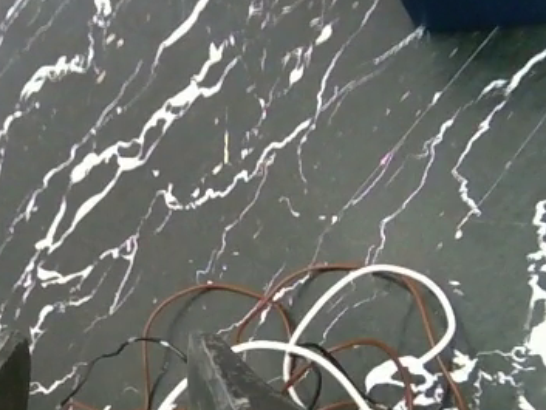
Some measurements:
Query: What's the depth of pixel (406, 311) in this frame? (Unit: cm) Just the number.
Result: 24.0
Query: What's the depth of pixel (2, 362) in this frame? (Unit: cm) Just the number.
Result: 11.3
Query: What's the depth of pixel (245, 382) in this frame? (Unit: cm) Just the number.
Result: 10.7
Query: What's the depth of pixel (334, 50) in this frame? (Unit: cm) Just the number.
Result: 31.3
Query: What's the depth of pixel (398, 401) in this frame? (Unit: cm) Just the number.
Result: 22.7
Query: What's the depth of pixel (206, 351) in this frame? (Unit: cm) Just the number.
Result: 12.5
